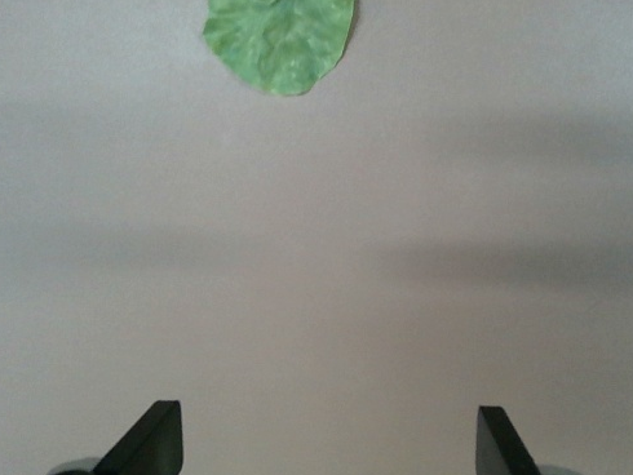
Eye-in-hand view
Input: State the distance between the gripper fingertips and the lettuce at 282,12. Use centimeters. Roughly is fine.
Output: About 28 cm.
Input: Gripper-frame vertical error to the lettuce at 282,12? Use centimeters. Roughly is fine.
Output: Up 20 cm.
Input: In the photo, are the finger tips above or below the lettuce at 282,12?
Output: Below.
